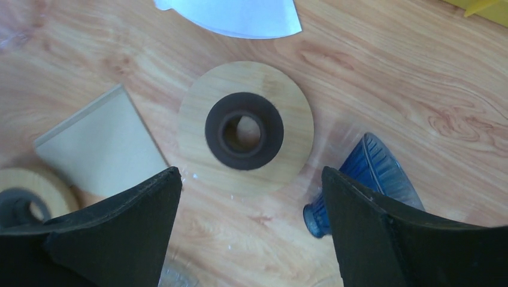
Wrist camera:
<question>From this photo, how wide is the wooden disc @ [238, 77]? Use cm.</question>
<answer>11.8</answer>
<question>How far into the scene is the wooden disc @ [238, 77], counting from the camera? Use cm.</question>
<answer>21.7</answer>
